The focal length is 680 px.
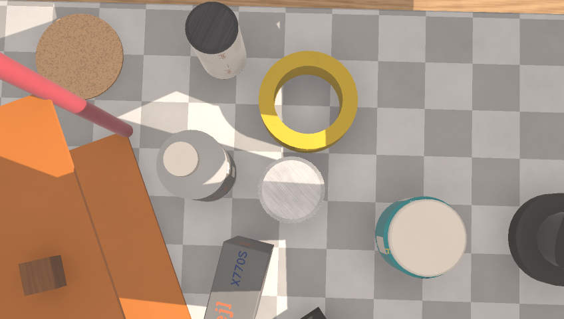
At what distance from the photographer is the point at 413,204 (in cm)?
69.1

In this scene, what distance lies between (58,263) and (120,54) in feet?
1.154

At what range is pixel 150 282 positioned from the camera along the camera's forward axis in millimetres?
776

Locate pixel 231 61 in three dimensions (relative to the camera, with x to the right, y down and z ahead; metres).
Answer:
(-0.054, -0.104, 0.724)

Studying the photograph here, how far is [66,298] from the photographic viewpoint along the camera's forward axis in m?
0.521

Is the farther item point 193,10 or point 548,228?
point 548,228

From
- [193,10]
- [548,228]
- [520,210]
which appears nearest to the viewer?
[193,10]

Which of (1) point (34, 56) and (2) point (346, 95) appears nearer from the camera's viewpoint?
(2) point (346, 95)

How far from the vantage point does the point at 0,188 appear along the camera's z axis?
20.79 inches

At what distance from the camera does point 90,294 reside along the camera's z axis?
20.50 inches

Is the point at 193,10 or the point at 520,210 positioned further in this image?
the point at 520,210

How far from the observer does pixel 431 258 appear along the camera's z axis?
687mm

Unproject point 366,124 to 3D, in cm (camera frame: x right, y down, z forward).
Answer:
(9.8, -4.1, 79.5)

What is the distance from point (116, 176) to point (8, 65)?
0.353 metres

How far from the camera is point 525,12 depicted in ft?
5.180

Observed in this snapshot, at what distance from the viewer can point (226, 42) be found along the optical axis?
2.191 feet

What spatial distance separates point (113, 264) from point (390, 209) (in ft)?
1.050

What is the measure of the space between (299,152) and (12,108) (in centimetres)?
34.9

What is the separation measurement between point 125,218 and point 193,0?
920 millimetres

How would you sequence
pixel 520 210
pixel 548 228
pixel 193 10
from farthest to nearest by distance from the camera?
pixel 520 210 > pixel 548 228 > pixel 193 10

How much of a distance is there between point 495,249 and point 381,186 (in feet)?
0.487

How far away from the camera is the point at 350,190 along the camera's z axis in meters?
0.789

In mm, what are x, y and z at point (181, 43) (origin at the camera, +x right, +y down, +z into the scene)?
(-118, -137, 805)
